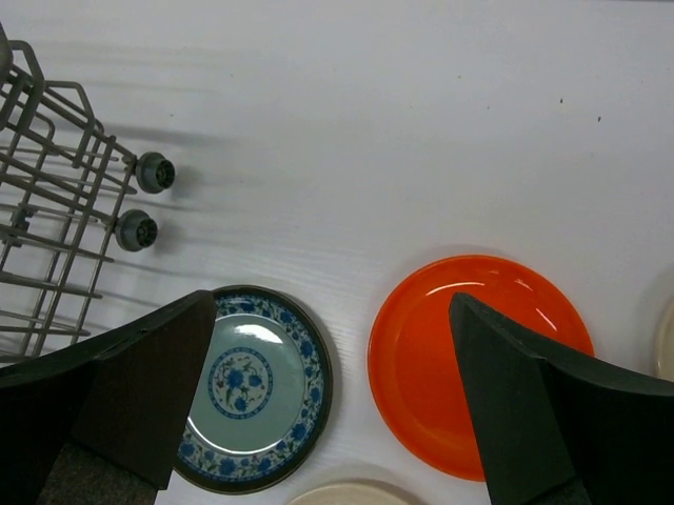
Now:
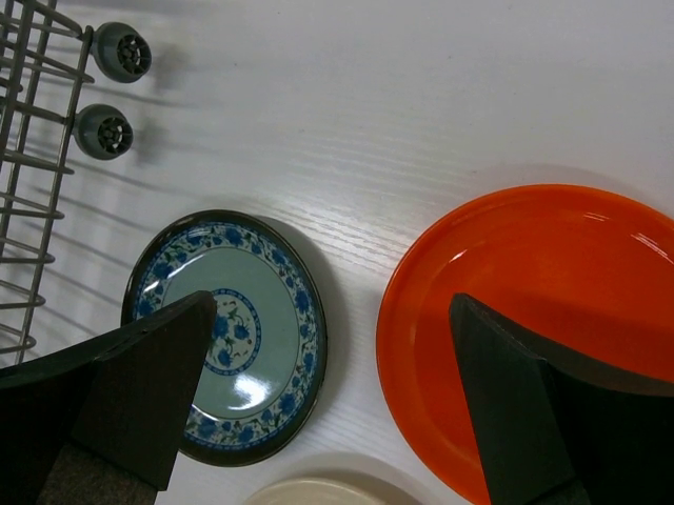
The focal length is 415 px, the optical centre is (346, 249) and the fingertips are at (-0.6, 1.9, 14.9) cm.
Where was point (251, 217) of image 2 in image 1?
[263, 288]
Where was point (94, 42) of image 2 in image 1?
[138, 165]
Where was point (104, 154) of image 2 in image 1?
[136, 246]
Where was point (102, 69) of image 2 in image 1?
[140, 184]
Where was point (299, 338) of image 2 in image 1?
[305, 378]
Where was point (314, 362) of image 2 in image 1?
[320, 393]
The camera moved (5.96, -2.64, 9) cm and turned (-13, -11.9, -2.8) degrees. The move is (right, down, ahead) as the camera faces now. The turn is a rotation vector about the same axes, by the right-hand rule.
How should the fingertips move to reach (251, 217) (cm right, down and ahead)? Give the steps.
Match in image 1: (263, 288)
Lens distortion: small
Without the rotation = (263, 288) rotated by (13, 11.9, 2.8) degrees = (351, 191)
Parallax in x = 351 - 251 = 100 px
Pixels from centre = 351 - 346 = 5 px
Depth = (focal length · move right - pixels from centre · move ahead) / parallax = (415 · 5.96 - 5 · 9) / 100 = (2473.4 - 45) / 100 = 2428.4 / 100 = 24.3 cm
Right of the camera = (x - centre x) · depth / focal length = (251 - 346) · 24.3 / 415 = -5.6 cm
Down from the camera = (y - centre y) · depth / focal length = (217 - 249) · 24.3 / 415 = -1.9 cm
Offset = (right, down, depth) - fingertips = (-5.6, -1.9, 24.3) - (-0.6, 1.9, 14.9) = (-5.0, -3.8, 9.4) cm
Between the fingers? no
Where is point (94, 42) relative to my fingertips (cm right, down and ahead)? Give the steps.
Match in image 1: (138, 165)
Lens distortion: small
Without the rotation = (138, 165) rotated by (13, 11.9, 2.8) degrees = (233, 63)
Parallax in x = 233 - 94 = 139 px
Pixels from centre = 233 - 346 = -113 px
Depth = (focal length · move right - pixels from centre · move ahead) / parallax = (415 · 5.96 - (-113) · 9) / 139 = (2473.4 - (-1017)) / 139 = 3490.4 / 139 = 25.1 cm
Right of the camera ≈ -15.5 cm
Down from the camera ≈ -12.7 cm
Offset = (right, down, depth) - fingertips = (-15.5, -12.7, 25.1) - (-0.6, 1.9, 14.9) = (-14.9, -14.6, 10.2) cm
Between the fingers? no
